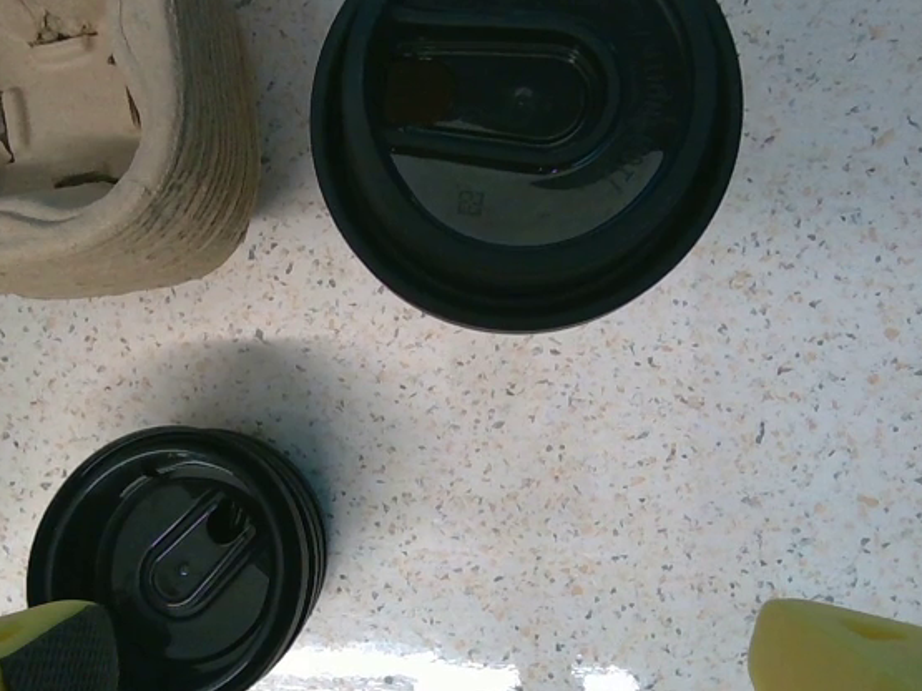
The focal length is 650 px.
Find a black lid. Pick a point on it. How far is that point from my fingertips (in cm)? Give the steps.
Where the fingertips would meet: pixel (427, 633), depth ≈ 9.3 cm
Black lid: pixel (524, 145), depth ≈ 12.4 cm
Forward = object depth − fingertip depth = 12.4 − 9.3 = 3.1 cm
Right of the fingertips ≈ 1.9 cm
Down from the fingertips ≈ -8.2 cm
Straight-line distance = √(forward² + right² + down²) = √(3.1² + 1.9² + (-8.2)²) = 9.0 cm
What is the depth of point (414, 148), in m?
0.124
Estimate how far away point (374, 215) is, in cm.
13.0
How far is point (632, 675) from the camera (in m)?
0.245
